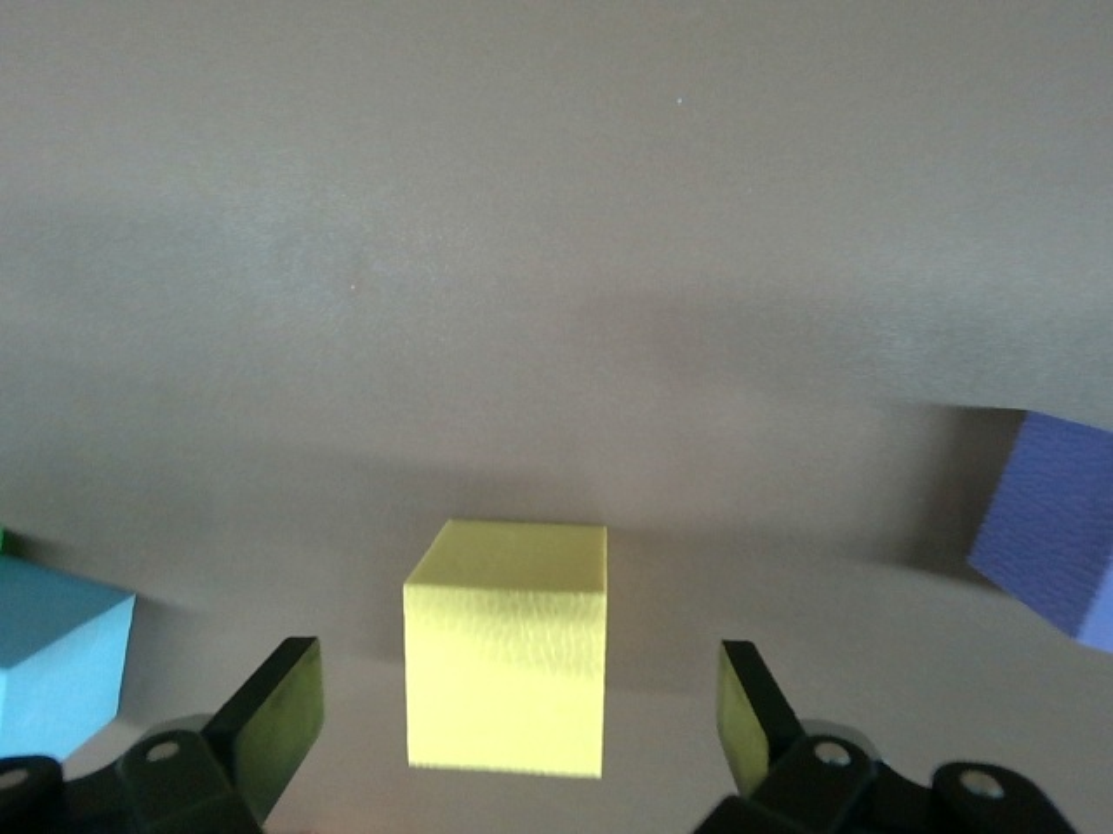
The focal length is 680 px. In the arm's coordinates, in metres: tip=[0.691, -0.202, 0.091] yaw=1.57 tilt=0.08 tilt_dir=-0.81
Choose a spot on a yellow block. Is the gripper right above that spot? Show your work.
Yellow block: at (506, 648)
Where the gripper would land: (534, 617)
Error right in the picture ≈ -0.008 m
Error up in the picture ≈ -0.011 m
Picture right, in the arm's axes = (cos(yaw), sin(yaw)) = (cos(1.57), sin(1.57)) = (0.001, 1.000)
Picture up, in the arm's axes = (-sin(yaw), cos(yaw)) = (-1.000, 0.001)
Move = error right · picture right + error up · picture up = -0.008 · (0.001, 1.000) + (-0.011) · (-1.000, 0.001) = (0.011, -0.008) m
Goal = tip + move = (0.691, -0.202) + (0.011, -0.008) = (0.702, -0.210) m
Distance to move = √(0.011² + (-0.008)²) = 0.014 m
Lined up (within 0.02 m)? 0.014 < 0.02, so yes
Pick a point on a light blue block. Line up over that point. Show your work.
Light blue block: at (56, 657)
Where the gripper would land: (534, 617)
Error right in the picture ≈ -0.174 m
Error up in the picture ≈ -0.028 m
Picture right, in the arm's axes = (cos(yaw), sin(yaw)) = (cos(1.57), sin(1.57)) = (0.001, 1.000)
Picture up, in the arm's axes = (-sin(yaw), cos(yaw)) = (-1.000, 0.001)
Move = error right · picture right + error up · picture up = -0.174 · (0.001, 1.000) + (-0.028) · (-1.000, 0.001) = (0.028, -0.174) m
Goal = tip + move = (0.691, -0.202) + (0.028, -0.174) = (0.719, -0.376) m
Distance to move = √(0.028² + (-0.174)²) = 0.176 m
Lined up before moving (within 0.02 m)? 0.176 ≥ 0.02, so no
